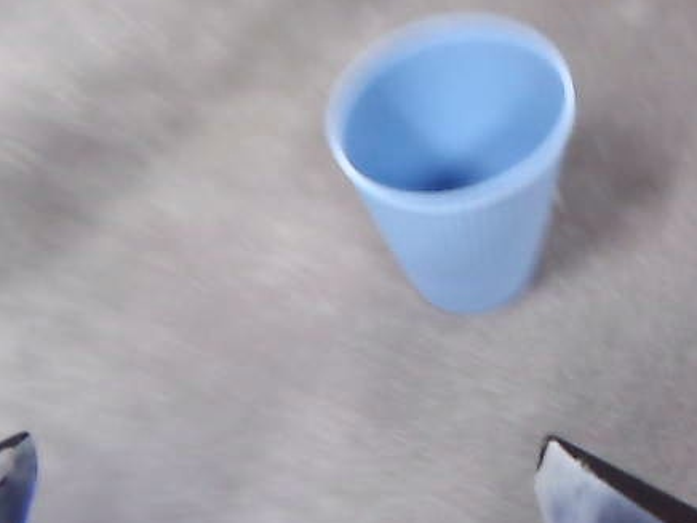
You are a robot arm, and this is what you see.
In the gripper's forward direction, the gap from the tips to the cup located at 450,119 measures 19.7 cm.
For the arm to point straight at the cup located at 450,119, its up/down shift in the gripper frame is 3.9 cm up.
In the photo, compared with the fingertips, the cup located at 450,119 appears higher.
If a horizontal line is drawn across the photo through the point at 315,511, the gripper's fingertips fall above it.
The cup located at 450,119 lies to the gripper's right.
